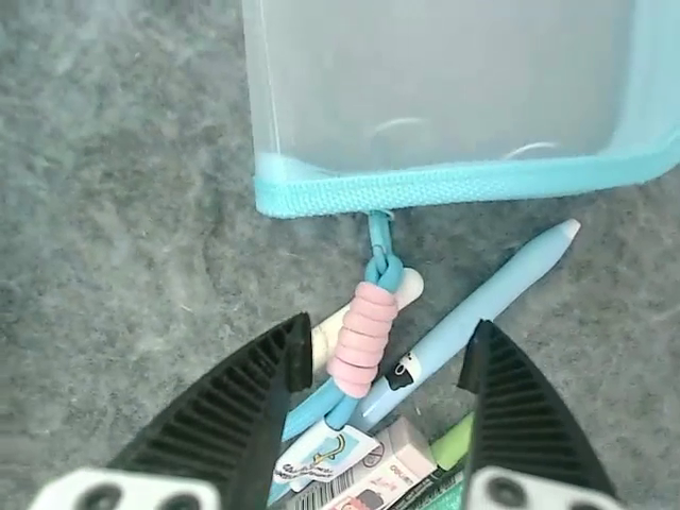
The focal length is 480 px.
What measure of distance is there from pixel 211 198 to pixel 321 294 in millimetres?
49

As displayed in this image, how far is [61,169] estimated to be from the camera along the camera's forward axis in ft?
0.51

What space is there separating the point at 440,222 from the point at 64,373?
144mm

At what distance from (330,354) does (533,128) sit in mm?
99

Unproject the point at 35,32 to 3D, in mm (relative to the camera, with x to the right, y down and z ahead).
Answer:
(-90, -65, 144)

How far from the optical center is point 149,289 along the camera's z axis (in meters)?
0.17

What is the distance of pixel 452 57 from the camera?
0.488 feet

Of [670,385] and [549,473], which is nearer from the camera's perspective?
[549,473]

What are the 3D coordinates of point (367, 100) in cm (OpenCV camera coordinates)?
(1.0, -4.7, 15.1)

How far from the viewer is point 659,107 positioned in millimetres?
148

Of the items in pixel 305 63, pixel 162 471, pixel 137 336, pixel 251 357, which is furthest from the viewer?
pixel 137 336

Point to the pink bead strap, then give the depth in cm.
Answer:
(361,342), 15.2 cm

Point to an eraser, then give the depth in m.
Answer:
(393, 465), 0.168 m

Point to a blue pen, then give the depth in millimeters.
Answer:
[483, 299], 163 millimeters

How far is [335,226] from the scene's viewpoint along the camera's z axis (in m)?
0.16

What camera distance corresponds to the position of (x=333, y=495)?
0.573ft

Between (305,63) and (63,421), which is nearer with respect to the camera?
(305,63)

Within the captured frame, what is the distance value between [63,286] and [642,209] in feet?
0.65

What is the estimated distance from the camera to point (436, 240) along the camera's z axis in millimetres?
164

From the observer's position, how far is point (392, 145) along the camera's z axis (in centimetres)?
15.5
